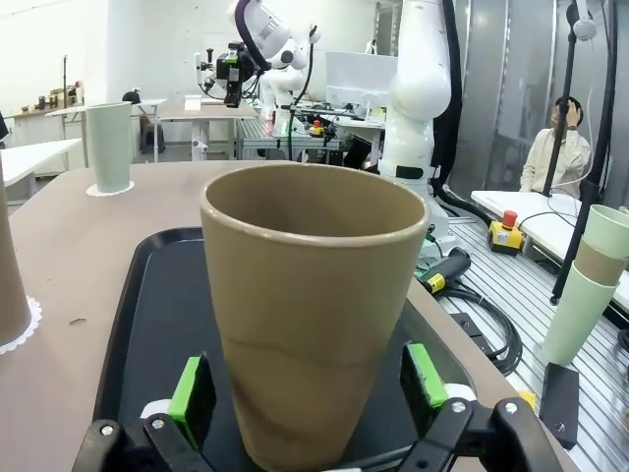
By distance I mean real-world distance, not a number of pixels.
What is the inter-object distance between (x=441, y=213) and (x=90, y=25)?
3.41m

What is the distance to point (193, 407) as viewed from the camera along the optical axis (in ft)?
0.35

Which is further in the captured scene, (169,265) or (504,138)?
(504,138)

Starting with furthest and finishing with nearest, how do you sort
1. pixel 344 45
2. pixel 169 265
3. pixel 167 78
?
pixel 344 45, pixel 167 78, pixel 169 265

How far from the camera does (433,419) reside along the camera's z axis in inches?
3.68

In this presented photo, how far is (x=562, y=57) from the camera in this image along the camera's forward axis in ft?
6.80

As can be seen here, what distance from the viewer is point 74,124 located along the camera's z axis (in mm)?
2721

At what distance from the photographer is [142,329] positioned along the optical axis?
266 mm

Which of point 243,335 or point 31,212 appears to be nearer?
point 243,335

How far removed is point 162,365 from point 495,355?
0.45 metres

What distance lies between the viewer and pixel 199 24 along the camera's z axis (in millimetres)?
3374

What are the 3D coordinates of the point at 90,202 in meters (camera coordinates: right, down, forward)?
(-0.378, -0.066, 0.520)

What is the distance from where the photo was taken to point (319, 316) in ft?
0.34

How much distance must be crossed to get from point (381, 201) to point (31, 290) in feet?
1.20

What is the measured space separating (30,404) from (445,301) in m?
0.63

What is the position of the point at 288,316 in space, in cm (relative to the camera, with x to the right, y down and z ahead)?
(-0.8, 2.2, 10.5)

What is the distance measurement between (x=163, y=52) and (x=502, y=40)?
3.56 metres

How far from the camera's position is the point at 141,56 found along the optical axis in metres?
3.28

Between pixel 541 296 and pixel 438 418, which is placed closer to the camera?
pixel 438 418

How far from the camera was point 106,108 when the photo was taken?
49.1 centimetres

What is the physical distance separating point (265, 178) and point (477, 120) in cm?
371.3

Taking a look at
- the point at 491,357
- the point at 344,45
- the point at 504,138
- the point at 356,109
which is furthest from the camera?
the point at 344,45

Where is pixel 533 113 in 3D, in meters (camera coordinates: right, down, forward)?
(1.889, -1.100, 2.526)
